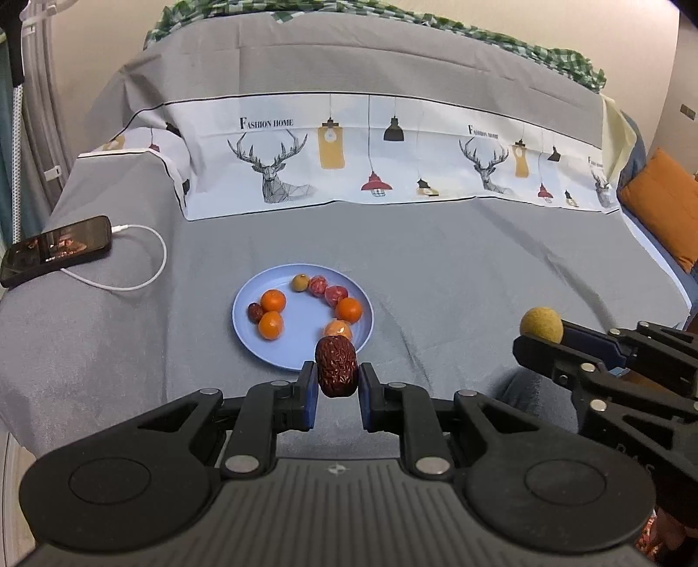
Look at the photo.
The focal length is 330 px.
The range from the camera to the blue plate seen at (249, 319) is 43.9 cm.
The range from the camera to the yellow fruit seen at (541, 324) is 15.0 cm.
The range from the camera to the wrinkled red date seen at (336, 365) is 13.7 cm.
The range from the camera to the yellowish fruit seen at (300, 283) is 48.6 cm.
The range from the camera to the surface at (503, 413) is 8.0 cm.
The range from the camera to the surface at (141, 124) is 56.7 cm.
